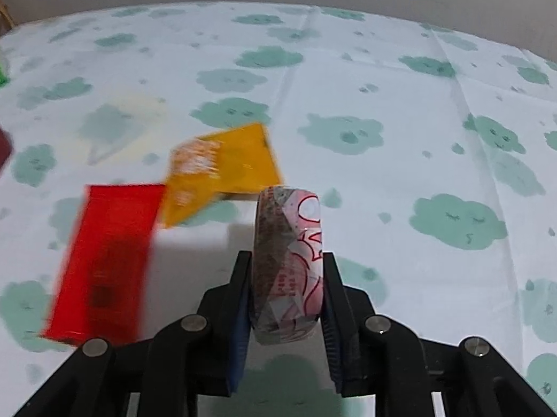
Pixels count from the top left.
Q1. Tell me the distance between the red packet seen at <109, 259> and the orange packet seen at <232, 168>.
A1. Roughly 3.6 in in a straight line.

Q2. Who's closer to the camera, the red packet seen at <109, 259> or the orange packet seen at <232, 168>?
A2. the red packet

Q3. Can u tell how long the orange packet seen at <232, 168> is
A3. I make the orange packet seen at <232, 168> about 2.9 in.

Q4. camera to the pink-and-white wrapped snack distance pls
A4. Depth: 3.9 in.

